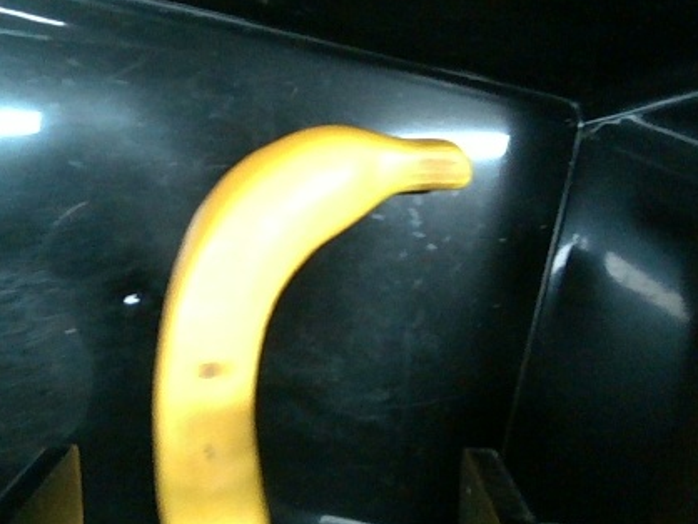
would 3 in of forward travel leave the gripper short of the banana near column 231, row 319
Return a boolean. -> false
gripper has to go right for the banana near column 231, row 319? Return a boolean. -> false
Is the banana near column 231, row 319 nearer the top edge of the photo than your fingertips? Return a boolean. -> true
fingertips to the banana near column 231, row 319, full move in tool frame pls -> left by 0.6 in; up by 1.4 in; forward by 1.5 in
